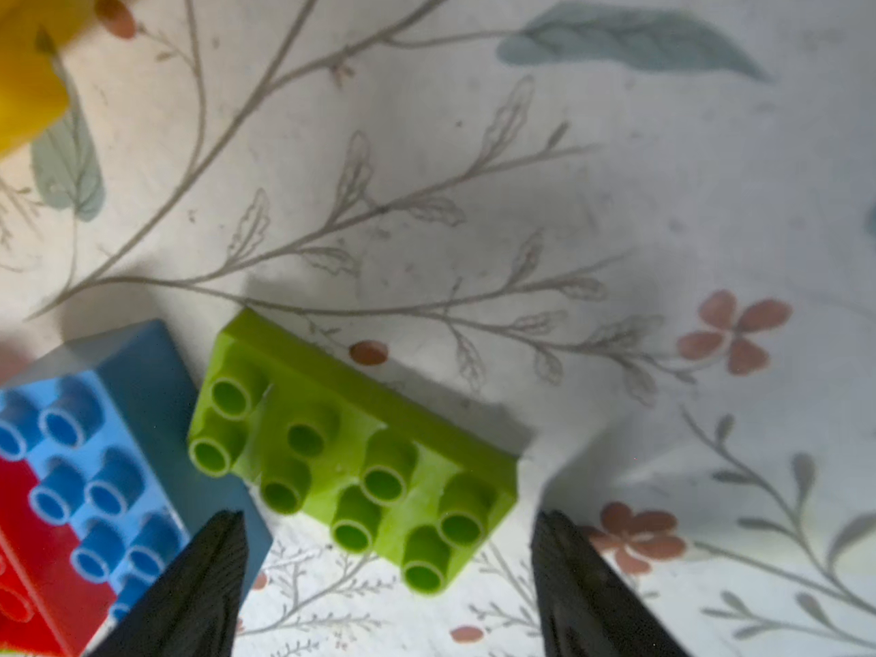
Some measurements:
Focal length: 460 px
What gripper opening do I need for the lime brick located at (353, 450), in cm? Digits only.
3.3
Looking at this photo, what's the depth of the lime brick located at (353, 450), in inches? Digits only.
3.5
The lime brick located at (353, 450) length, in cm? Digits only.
5.8
